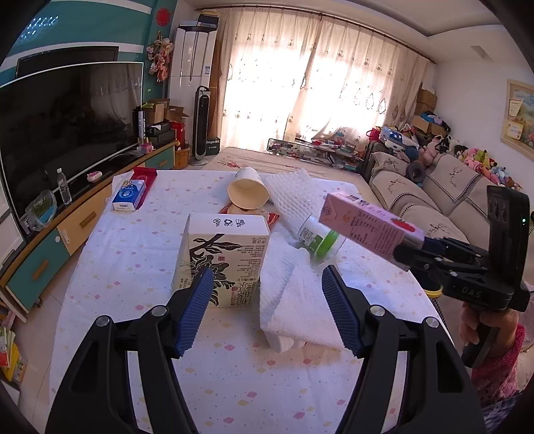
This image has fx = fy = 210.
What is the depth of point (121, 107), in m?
1.276
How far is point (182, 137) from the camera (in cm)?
212.9
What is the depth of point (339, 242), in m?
0.305
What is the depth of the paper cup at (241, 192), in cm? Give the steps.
Actual size ≈ 7.1 cm
Edge pixels: (230, 199), (262, 181)
Size in pixels = √((262 - 230)² + (199 - 181)²) = 37 px
Depth = focal length × actual size / size in pixels = 210 × 7.1 / 37 = 40.3 cm
